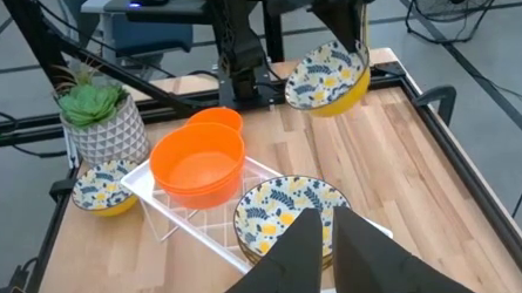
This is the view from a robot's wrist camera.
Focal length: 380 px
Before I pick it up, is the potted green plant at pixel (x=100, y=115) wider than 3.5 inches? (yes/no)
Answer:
Yes
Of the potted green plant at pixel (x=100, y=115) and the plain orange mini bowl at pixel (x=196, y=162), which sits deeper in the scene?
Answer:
The potted green plant
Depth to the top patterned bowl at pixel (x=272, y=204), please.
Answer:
17.0 inches
